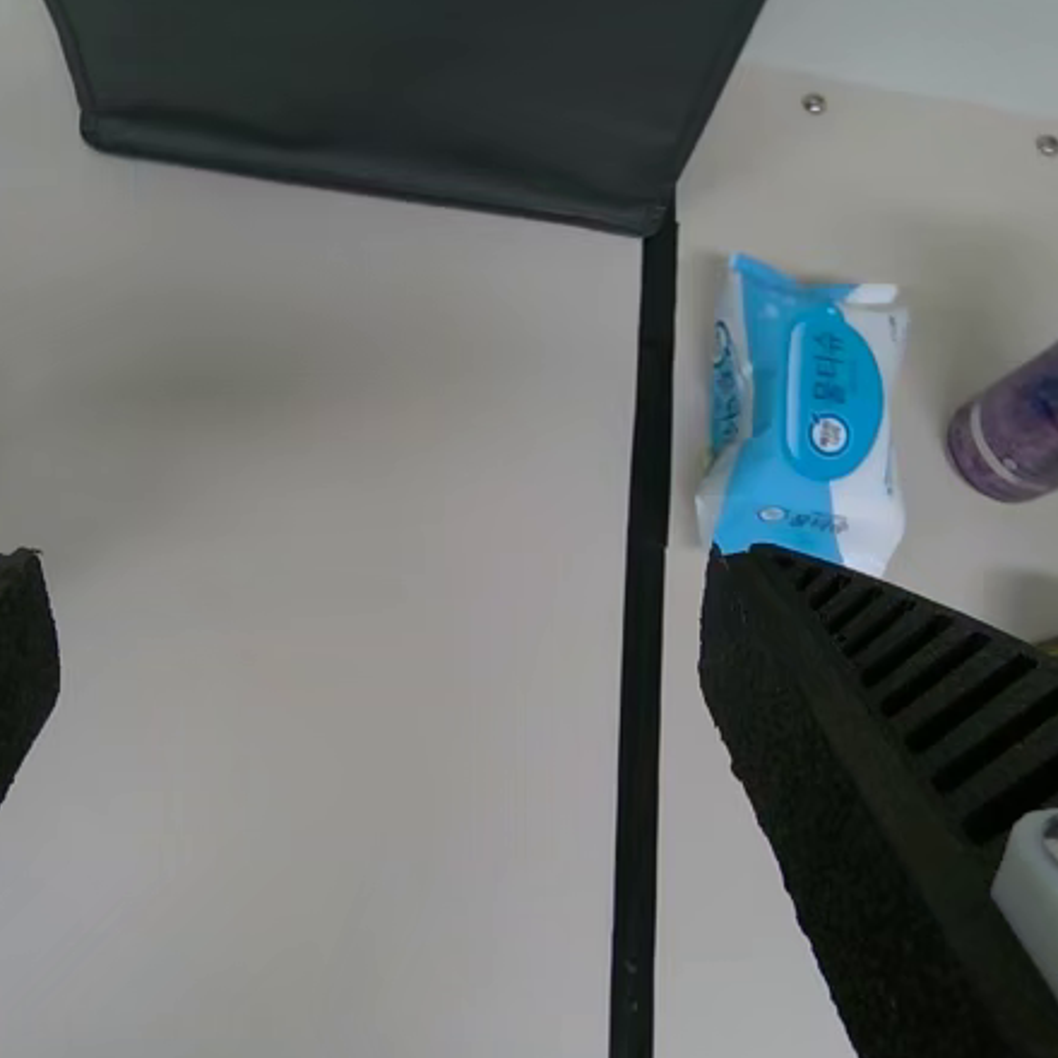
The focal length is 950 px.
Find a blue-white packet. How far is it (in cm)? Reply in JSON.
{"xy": [806, 357], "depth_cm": 41.1}
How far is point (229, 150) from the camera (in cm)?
46.4
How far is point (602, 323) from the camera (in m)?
0.471
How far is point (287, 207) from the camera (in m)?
0.471
